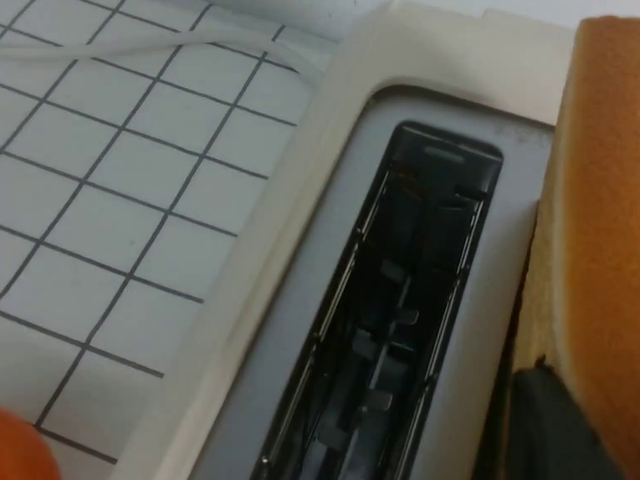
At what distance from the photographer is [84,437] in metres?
0.322

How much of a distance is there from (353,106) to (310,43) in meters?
0.285

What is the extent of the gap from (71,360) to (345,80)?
203mm

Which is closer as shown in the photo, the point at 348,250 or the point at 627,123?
the point at 627,123

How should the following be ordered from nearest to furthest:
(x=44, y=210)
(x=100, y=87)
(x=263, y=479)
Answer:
(x=263, y=479) < (x=44, y=210) < (x=100, y=87)

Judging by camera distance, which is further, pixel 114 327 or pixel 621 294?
pixel 114 327

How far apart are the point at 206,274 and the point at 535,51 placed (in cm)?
20.4

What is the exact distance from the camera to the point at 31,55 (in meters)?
0.448

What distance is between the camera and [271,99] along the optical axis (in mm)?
443

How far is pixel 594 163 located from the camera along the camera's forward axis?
12.5 centimetres

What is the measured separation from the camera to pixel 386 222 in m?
0.194

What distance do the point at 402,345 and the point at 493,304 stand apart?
2.3cm

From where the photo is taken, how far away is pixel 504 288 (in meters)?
0.182

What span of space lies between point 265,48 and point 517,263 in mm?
319

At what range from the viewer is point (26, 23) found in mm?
465

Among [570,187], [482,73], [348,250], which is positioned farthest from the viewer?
[482,73]

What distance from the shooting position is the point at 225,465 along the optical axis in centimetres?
15.2

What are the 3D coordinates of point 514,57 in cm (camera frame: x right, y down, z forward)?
(5.6, -5.3, 22.0)

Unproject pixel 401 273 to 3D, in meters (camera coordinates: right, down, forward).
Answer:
(0.020, 0.008, 0.188)

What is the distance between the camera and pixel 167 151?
0.418 meters

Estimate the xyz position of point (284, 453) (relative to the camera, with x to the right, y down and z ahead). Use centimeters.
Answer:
(-0.7, 4.5, 15.9)

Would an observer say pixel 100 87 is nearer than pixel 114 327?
No

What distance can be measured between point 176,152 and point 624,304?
0.337m
